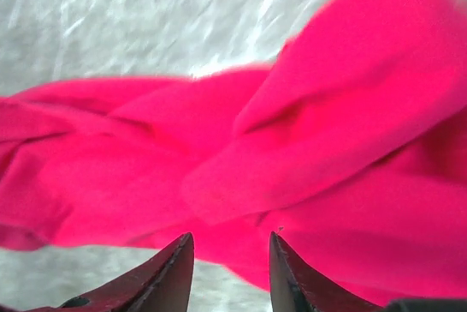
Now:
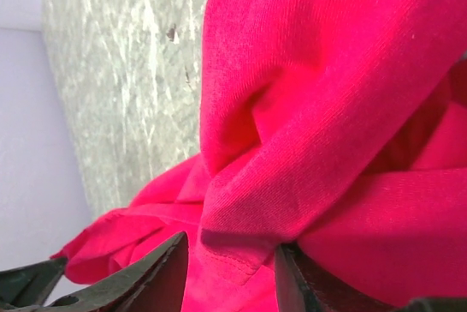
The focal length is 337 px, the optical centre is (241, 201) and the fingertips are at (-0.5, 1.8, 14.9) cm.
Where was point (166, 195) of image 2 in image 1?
[95, 104]
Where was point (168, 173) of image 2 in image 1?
[104, 82]
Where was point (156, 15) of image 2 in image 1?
out of view
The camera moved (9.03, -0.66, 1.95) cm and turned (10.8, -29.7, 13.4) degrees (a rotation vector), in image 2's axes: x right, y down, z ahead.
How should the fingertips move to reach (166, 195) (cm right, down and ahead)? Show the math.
In image 1: (95, 104)
Lens distortion: small
Corrected for the turn = (95, 104) rotated by (-10.8, 29.7, -13.4) degrees = (269, 189)
Parallax in x = 269 − 166 = 103 px
Pixels from centre = 269 − 241 = 28 px
Depth = (focal length × move right − pixels from centre × move ahead) ÷ parallax = (337 × 9.03 − 28 × 1.95) ÷ 103 = (3043.11 − 54.6) ÷ 103 = 2988.51 ÷ 103 = 29.0 cm
Right of the camera = (x − centre x) × depth ÷ focal length = (166 − 241) × 29.0 ÷ 337 = -6.5 cm
Down from the camera = (y − centre y) × depth ÷ focal length = (195 − 201) × 29.0 ÷ 337 = -0.5 cm
Offset = (right, down, depth) − fingertips = (-6.5, -0.5, 29.0) − (-0.5, 1.8, 14.9) = (-6.0, -2.3, 14.1) cm
Between the fingers? no
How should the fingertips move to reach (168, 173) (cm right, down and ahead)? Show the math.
In image 1: (104, 82)
Lens distortion: small
Corrected for the turn = (104, 82) rotated by (-10.8, 29.7, -13.4) degrees = (273, 168)
Parallax in x = 273 − 168 = 105 px
Pixels from centre = 273 − 241 = 32 px
Depth = (focal length × move right − pixels from centre × move ahead) ÷ parallax = (337 × 9.03 − 32 × 1.95) ÷ 105 = (3043.11 − 62.4) ÷ 105 = 2980.71 ÷ 105 = 28.4 cm
Right of the camera = (x − centre x) × depth ÷ focal length = (168 − 241) × 28.4 ÷ 337 = -6.2 cm
Down from the camera = (y − centre y) × depth ÷ focal length = (173 − 201) × 28.4 ÷ 337 = -2.4 cm
Offset = (right, down, depth) − fingertips = (-6.2, -2.4, 28.4) − (-0.5, 1.8, 14.9) = (-5.7, -4.2, 13.5) cm
Between the fingers? no
